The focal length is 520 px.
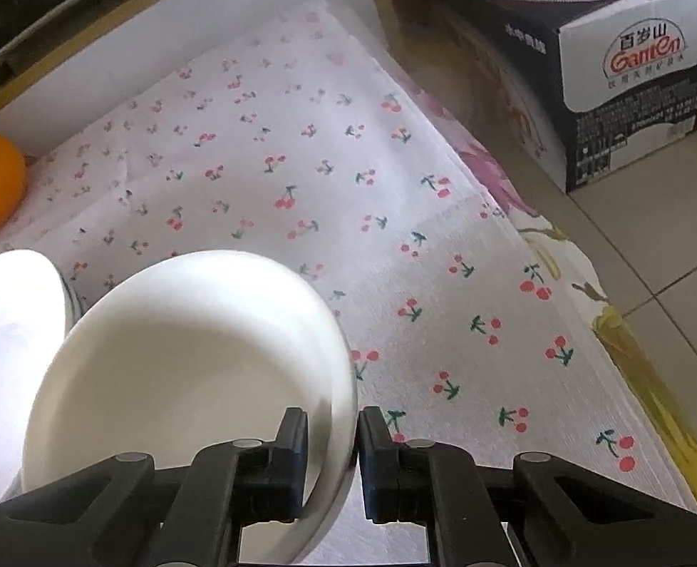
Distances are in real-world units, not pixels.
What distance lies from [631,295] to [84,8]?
2.147 ft

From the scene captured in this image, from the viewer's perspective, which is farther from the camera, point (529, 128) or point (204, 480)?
point (529, 128)

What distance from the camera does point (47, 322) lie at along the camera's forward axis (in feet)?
0.909

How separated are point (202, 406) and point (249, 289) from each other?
44mm

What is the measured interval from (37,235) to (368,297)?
298 millimetres

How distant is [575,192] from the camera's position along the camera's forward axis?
63.2cm

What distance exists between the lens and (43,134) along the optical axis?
18.09 inches

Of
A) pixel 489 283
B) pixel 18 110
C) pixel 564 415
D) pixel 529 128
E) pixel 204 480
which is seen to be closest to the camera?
pixel 204 480

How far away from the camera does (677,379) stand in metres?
0.474

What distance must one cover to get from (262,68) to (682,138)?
1.886ft

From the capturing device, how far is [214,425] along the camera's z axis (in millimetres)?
161

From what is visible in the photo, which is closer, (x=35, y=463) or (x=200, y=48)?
(x=35, y=463)

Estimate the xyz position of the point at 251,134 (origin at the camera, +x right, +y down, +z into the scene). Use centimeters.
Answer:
(-6.7, -10.4, 35.8)

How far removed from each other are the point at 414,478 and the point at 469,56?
0.688 meters

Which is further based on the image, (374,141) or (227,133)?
(227,133)

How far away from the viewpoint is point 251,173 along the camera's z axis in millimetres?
333

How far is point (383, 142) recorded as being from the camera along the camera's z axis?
0.302 meters

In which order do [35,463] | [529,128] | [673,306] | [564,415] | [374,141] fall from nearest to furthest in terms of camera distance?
[35,463]
[564,415]
[374,141]
[673,306]
[529,128]

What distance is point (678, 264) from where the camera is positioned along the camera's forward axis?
53.6 centimetres

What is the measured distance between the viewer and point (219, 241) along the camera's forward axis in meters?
0.305

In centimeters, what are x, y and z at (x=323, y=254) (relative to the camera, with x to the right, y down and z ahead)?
(-1.3, -1.5, 27.4)

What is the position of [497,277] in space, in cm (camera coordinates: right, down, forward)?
(6.6, -0.3, 23.1)

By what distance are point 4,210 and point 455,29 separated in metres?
0.594
